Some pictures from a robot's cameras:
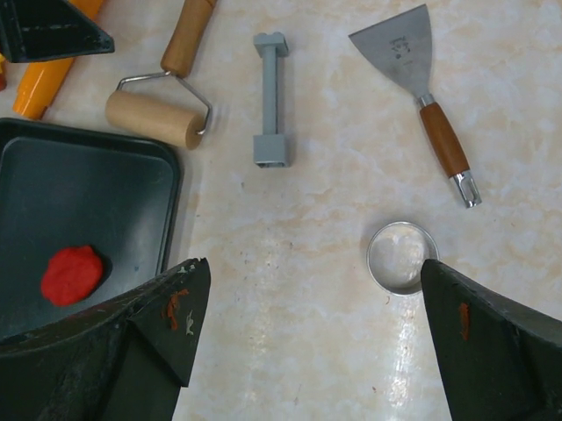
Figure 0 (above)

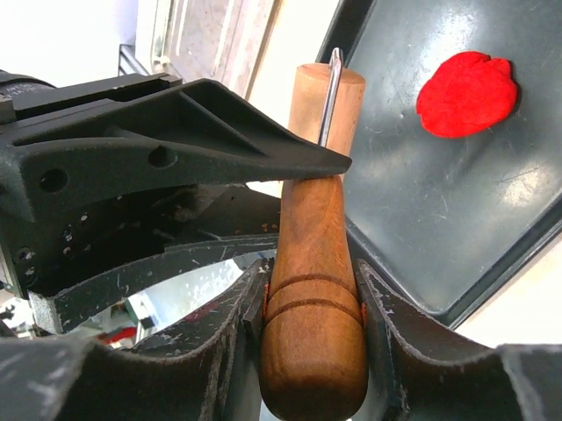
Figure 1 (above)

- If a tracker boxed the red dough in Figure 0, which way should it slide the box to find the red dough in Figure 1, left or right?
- right
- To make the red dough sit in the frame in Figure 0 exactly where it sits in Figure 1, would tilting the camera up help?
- no
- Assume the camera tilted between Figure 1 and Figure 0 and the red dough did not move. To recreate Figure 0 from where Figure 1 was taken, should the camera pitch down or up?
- up
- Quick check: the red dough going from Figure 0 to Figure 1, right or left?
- right
